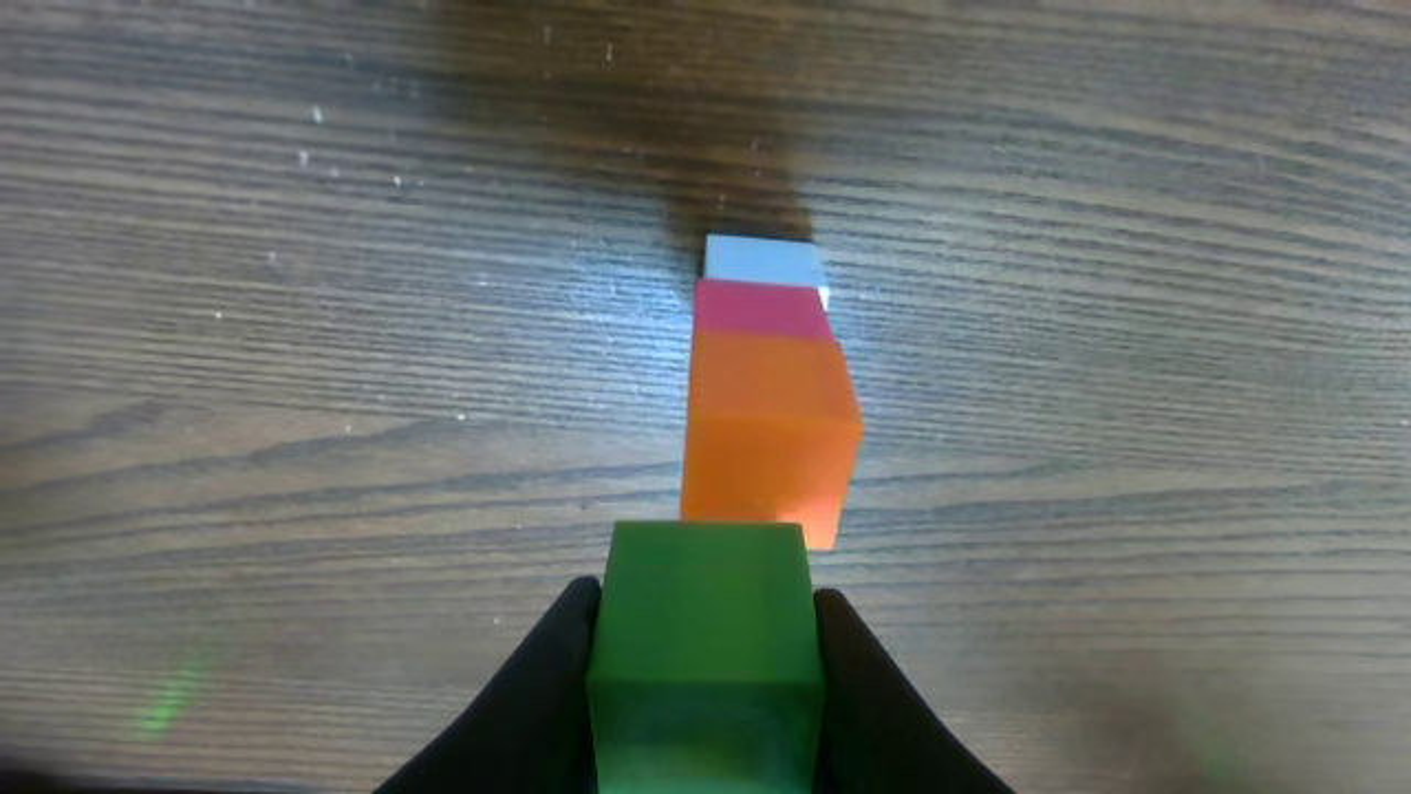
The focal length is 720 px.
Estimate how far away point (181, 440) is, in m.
0.203
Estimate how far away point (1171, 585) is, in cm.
23.4
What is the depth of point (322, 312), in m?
0.182
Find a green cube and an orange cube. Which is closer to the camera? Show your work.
Green cube: pixel (708, 664), depth ≈ 8.1 cm
Orange cube: pixel (777, 417), depth ≈ 10.6 cm
Compare the depths: 8.1 < 10.6
Closer: green cube
